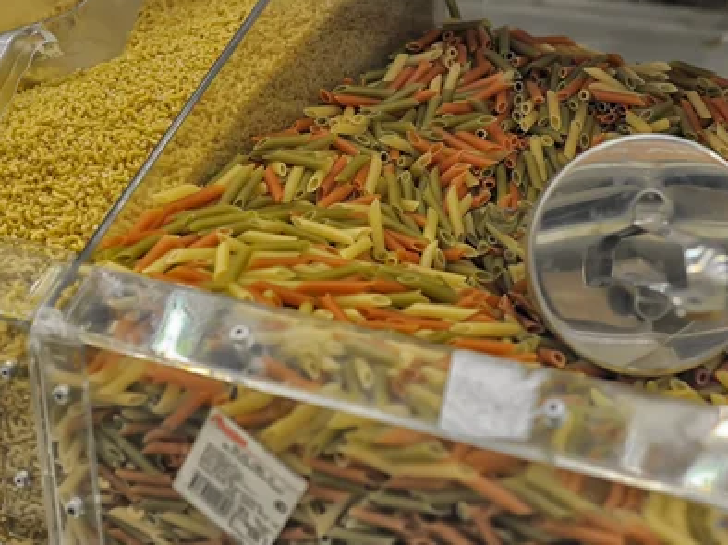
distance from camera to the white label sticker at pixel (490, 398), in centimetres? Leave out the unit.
109.8
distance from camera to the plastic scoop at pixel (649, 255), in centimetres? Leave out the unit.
118.1
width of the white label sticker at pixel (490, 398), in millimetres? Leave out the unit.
51
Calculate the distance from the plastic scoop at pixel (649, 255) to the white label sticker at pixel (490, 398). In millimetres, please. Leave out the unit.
147
